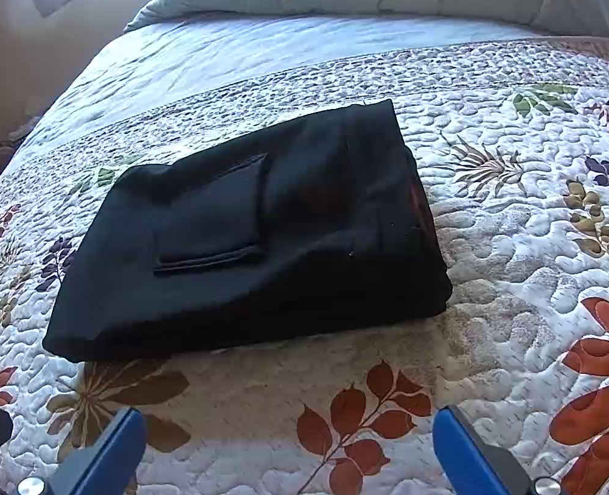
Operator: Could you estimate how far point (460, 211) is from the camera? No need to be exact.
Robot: Point (460, 211) sits about 276mm away.
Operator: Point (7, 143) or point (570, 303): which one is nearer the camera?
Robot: The closer one is point (570, 303).
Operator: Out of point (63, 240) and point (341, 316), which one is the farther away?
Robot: Point (63, 240) is further away.
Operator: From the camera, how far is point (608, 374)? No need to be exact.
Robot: I'd estimate 166mm.
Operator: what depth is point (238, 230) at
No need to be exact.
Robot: Somewhere near 252mm.
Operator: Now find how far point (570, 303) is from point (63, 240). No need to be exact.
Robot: Looks like 518mm.
